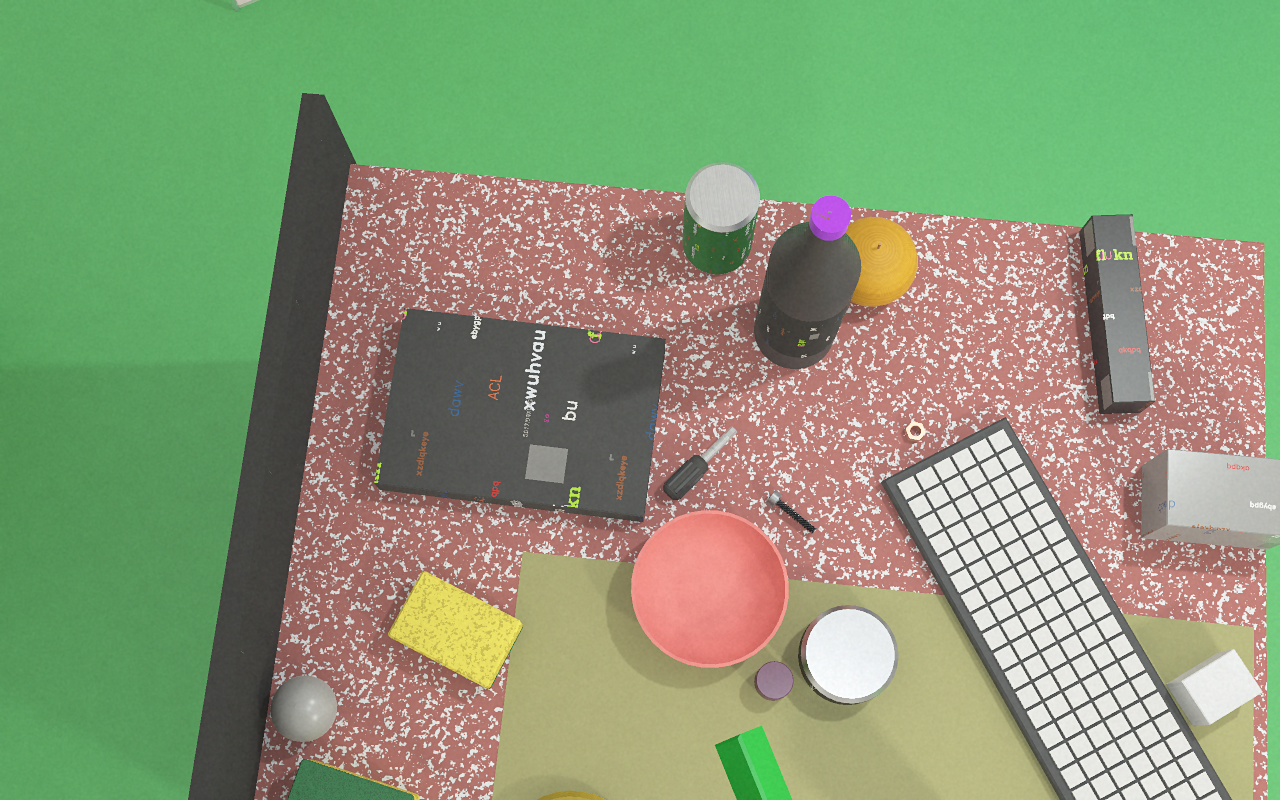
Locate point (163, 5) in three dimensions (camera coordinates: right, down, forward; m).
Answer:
(-0.727, -0.602, 2.332)

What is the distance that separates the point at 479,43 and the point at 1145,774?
148.0 cm

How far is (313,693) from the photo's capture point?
130.9 centimetres

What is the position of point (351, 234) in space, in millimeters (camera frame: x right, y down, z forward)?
(-277, -159, 1465)

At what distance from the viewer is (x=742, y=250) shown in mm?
1406

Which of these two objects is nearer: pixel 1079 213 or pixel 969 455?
pixel 969 455

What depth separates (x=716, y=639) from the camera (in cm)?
136.1

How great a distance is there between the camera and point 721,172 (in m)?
1.348

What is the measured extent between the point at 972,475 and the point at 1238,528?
0.229 m

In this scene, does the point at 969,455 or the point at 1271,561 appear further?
the point at 1271,561

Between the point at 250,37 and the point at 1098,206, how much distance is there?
1.294m

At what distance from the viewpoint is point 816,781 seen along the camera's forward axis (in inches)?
52.65

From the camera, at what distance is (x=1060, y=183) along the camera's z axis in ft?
7.391

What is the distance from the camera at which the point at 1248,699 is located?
131.1cm

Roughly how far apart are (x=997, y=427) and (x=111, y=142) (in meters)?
1.477

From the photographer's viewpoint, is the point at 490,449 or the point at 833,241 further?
the point at 490,449

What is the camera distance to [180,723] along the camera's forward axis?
2068 millimetres
